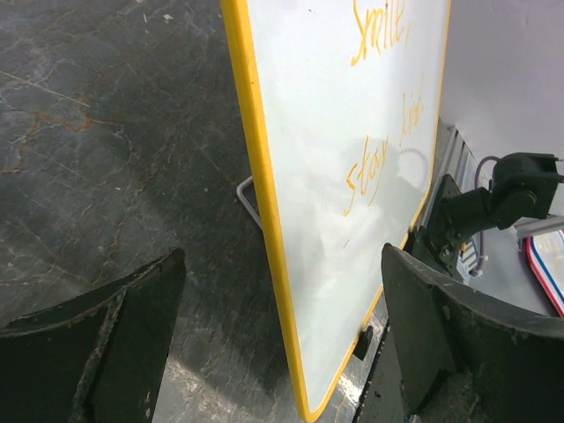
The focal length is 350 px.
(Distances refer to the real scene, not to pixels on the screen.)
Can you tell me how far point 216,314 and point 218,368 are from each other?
0.034 meters

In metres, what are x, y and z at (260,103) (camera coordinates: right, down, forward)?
(-0.009, -0.035, 0.111)

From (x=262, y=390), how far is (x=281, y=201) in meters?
0.162

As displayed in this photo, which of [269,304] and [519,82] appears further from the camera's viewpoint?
[519,82]

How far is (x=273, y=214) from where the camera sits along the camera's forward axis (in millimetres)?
132

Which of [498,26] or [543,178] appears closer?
[543,178]

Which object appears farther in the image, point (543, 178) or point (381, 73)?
point (543, 178)

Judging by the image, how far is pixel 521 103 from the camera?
67.8 cm

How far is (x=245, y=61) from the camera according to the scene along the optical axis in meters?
0.102

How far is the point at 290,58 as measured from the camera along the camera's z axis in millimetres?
122

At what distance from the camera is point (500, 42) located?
635 millimetres

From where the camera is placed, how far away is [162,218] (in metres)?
0.228

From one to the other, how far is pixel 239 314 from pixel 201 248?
53 millimetres

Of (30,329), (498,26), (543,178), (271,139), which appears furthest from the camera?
(498,26)

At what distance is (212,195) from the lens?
0.261 meters

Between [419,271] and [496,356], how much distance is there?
4.4 centimetres

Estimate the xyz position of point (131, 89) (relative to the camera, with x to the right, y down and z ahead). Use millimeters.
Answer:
(-111, -87, 243)

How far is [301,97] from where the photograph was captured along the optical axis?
0.438 ft

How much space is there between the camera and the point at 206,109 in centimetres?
28.4

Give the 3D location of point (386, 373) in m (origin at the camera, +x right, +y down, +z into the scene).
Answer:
(0.094, 0.153, 0.326)

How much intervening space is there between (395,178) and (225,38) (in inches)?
8.21

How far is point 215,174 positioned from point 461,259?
0.416m

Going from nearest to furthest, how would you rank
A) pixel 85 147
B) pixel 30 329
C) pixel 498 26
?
pixel 30 329, pixel 85 147, pixel 498 26
